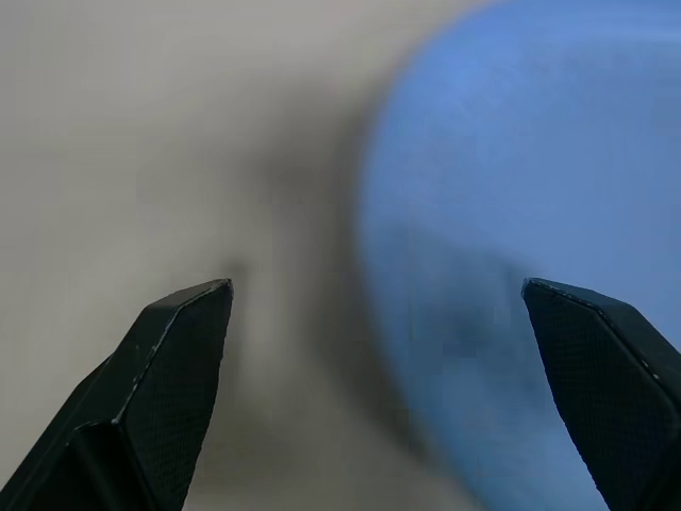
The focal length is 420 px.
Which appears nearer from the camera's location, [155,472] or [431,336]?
[155,472]

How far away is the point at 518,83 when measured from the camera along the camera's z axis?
0.440 ft

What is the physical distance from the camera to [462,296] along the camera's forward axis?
0.351ft

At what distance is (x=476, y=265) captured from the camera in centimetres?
11.1

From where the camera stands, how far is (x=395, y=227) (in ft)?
0.38

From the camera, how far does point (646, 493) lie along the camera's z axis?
6.2 cm

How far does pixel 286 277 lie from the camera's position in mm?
113

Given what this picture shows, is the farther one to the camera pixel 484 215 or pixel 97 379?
pixel 484 215

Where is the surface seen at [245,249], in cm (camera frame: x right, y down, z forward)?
(-2.6, -0.2, 11.6)

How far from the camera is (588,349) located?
0.08 m

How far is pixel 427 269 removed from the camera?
4.33 inches

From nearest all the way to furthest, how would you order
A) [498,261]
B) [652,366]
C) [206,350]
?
[652,366] → [206,350] → [498,261]

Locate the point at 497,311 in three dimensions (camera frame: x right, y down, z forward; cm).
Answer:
(3.9, 1.4, 10.5)

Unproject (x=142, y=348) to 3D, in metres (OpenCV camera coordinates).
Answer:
(-0.032, 0.014, 0.066)

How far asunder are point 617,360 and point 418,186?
67 mm

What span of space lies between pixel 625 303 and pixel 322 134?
0.09 meters

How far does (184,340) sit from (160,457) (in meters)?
0.02

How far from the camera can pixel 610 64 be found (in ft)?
0.47

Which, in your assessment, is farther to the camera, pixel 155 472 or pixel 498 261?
pixel 498 261

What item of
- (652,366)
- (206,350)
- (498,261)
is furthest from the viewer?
(498,261)

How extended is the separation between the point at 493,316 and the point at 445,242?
0.02 meters

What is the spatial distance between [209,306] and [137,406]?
0.03 m

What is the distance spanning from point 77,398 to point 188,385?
0.059 ft
